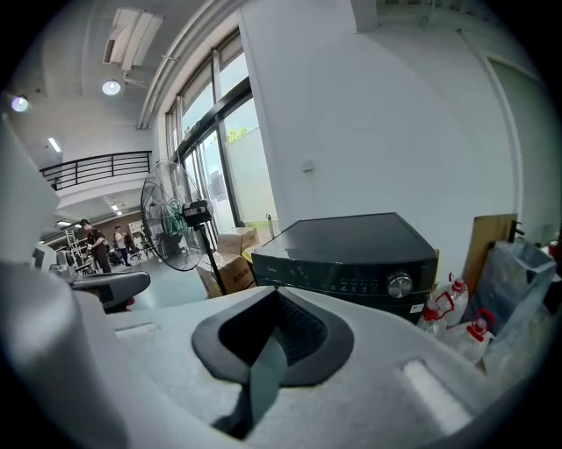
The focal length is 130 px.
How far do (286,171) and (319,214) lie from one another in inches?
18.40

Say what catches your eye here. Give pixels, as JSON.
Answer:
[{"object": "round knob", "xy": [399, 285]}]

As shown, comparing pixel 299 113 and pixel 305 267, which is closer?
pixel 305 267

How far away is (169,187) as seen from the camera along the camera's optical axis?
9.853 ft

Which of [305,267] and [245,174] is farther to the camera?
[245,174]

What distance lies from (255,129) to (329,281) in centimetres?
177.6

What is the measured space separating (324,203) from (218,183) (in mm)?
1816

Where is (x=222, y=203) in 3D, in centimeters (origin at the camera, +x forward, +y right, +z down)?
(215.8, -95.2, -30.2)

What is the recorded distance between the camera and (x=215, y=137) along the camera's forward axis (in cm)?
186.2

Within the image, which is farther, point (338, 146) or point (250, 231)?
point (250, 231)

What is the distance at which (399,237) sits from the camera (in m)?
0.34

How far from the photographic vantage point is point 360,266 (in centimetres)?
28.3

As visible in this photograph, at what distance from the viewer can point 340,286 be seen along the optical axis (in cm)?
31.8

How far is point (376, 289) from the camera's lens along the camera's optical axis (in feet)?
0.88

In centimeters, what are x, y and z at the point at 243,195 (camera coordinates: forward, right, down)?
(185.2, -49.8, -36.8)

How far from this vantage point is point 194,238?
294.6 cm

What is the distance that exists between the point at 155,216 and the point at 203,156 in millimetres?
2812

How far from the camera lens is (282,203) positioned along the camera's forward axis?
1.20 meters
